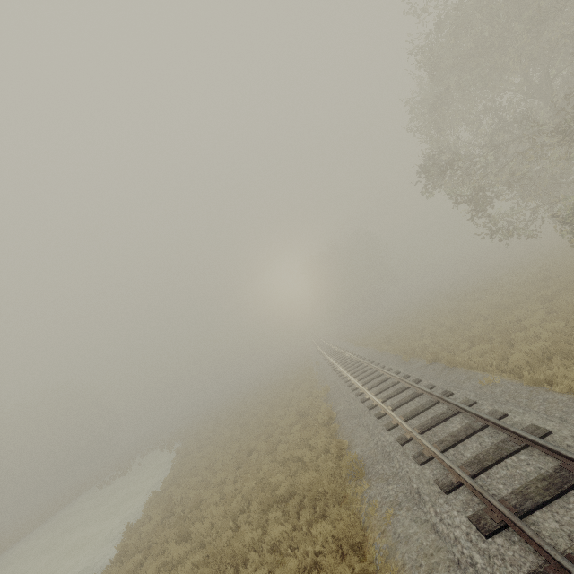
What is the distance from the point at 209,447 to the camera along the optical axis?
67.4ft

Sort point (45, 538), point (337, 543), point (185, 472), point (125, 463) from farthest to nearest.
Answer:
point (125, 463) > point (45, 538) > point (185, 472) > point (337, 543)

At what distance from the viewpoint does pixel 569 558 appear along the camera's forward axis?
12.0 feet

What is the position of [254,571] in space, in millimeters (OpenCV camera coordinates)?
(-821, 7139, 7195)

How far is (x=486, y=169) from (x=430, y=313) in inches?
554

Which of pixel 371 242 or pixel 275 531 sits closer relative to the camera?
pixel 275 531

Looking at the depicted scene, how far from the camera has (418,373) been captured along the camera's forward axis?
13055mm

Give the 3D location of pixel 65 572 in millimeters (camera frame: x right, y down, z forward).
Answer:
(-11614, 14945, 15016)

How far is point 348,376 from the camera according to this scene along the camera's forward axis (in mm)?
18156

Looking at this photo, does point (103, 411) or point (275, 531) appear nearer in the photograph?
point (275, 531)

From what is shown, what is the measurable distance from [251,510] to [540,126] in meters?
18.8

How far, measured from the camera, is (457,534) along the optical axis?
4840 mm

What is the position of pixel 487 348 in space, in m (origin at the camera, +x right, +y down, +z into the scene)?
(8.51, 2.61, 12.19)

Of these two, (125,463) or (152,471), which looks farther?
(125,463)

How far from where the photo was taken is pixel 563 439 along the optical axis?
217 inches

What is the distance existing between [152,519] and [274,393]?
16075 mm

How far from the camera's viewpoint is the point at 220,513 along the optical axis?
1095 cm

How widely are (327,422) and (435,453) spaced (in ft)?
27.1

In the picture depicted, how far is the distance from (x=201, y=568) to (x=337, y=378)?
13645mm

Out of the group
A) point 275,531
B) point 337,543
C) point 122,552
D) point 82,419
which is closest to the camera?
point 337,543

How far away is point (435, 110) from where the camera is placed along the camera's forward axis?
1688cm
